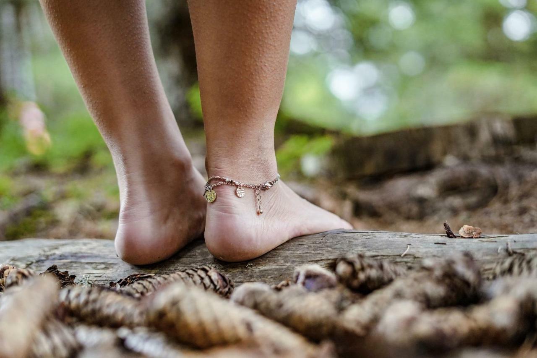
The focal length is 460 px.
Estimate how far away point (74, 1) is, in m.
0.44
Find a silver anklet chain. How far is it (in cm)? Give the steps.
Location: (239, 189)
Opposite edges: (205, 187), (277, 182)
Size in the image = sqrt((277 - 205)^2 + (187 - 182)^2) = 72 px
Real size: about 7.4 cm
Depth = focal length * real size / size in the image = 460 * 7.4 / 72 = 47.3 cm
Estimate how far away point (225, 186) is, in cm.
47.1
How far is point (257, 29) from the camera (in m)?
0.40
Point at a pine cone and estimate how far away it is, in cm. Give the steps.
Location: (218, 322)
Opposite edges: (149, 304), (316, 348)
Size in the image = sqrt((316 - 149)^2 + (348 - 304)^2) = 173 px
Real size: about 9.8 cm
Depth = focal length * real size / size in the image = 460 * 9.8 / 173 = 26.1 cm
